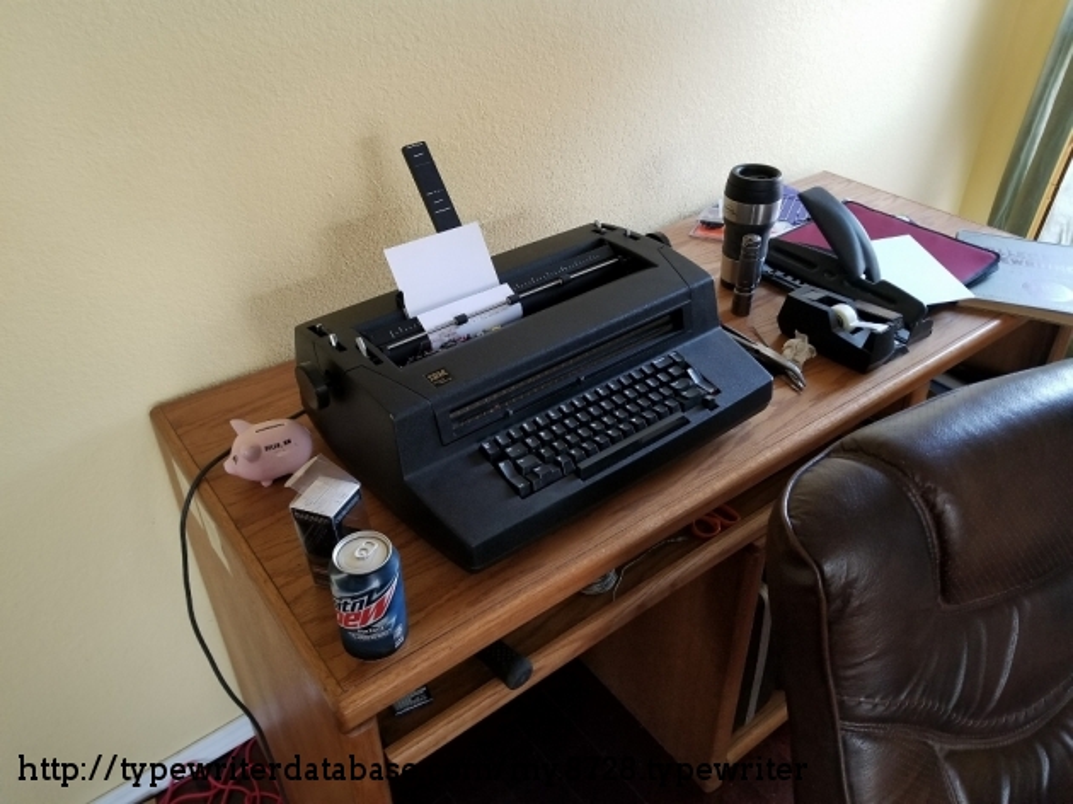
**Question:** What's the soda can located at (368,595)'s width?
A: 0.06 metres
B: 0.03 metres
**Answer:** A

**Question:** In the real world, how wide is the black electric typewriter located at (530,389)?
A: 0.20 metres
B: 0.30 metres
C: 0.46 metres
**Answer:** C

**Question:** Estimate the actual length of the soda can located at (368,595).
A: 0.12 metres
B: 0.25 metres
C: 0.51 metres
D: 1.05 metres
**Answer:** A

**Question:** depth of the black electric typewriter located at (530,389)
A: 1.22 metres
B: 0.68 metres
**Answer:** A

